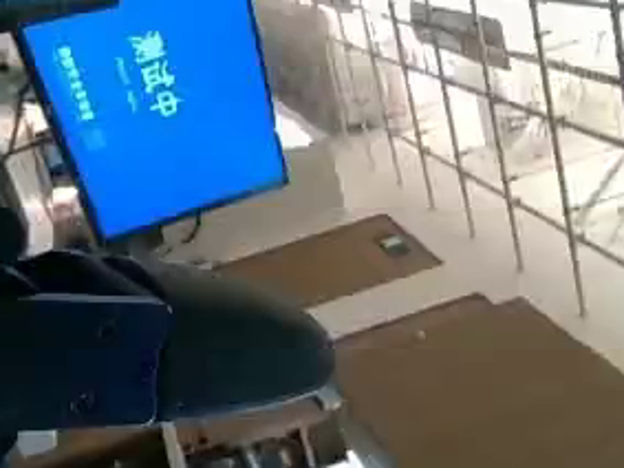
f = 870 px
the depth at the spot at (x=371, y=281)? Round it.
about 414 centimeters

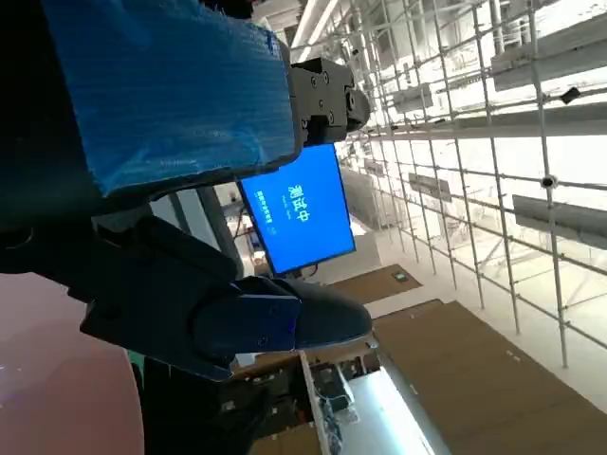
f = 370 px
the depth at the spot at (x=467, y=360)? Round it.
about 279 centimeters

